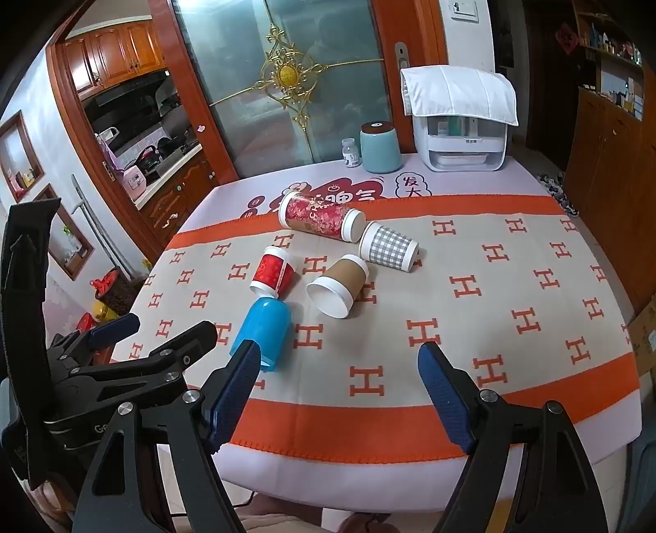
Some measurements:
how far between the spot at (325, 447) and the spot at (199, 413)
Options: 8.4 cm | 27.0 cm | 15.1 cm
27.0 cm
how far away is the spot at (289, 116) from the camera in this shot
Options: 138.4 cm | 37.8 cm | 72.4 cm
72.4 cm
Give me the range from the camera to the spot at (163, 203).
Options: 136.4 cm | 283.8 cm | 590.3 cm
136.4 cm
